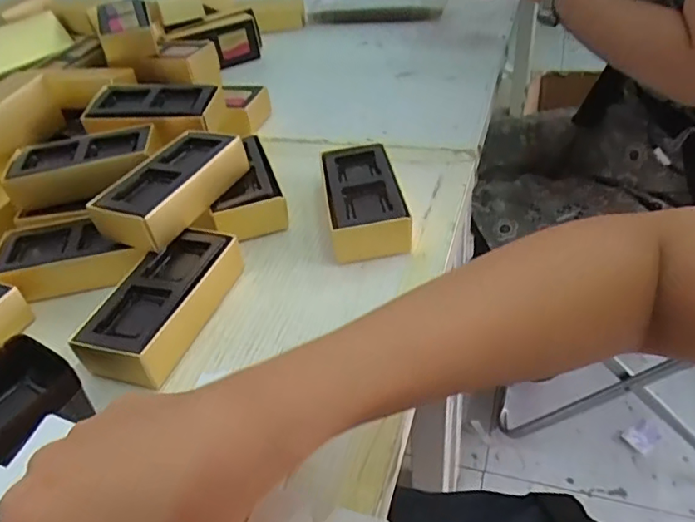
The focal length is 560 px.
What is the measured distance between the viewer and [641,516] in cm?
94.0

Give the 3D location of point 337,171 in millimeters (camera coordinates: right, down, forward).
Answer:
(-8, -73, 454)

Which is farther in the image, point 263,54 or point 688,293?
point 263,54

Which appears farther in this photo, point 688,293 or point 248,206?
point 248,206

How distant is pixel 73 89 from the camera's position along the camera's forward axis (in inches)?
21.82

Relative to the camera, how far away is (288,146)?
1.824ft

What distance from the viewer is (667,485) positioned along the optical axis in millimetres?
982

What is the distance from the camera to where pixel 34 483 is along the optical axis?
0.174m

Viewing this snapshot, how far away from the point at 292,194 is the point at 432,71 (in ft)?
0.831

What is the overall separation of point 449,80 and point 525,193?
218 mm

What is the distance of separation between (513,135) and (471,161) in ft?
1.537

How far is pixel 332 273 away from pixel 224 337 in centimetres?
9.1

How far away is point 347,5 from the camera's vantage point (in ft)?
2.864

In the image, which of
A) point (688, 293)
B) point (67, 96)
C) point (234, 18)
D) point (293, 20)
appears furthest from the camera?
point (293, 20)

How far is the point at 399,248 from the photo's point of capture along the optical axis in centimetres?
40.1

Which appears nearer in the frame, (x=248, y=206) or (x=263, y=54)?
(x=248, y=206)

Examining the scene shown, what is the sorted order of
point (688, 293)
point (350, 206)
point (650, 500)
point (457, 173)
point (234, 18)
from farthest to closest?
point (650, 500) > point (234, 18) > point (457, 173) > point (350, 206) > point (688, 293)

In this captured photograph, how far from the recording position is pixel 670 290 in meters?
0.234

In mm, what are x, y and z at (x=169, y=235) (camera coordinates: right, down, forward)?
(-125, -18, 391)

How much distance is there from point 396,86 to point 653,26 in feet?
0.878

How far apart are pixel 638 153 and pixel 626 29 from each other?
203mm

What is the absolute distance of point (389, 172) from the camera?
0.429 metres

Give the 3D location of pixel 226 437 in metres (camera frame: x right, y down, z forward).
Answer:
(-0.037, 0.054, 0.172)
